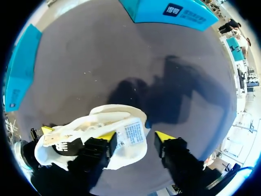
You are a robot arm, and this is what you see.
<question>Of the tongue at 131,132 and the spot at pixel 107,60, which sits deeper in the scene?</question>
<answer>the spot at pixel 107,60</answer>
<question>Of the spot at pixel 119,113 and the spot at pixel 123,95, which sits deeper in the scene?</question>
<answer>the spot at pixel 123,95</answer>
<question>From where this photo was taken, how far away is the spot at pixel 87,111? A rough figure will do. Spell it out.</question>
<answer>seventeen centimetres</answer>
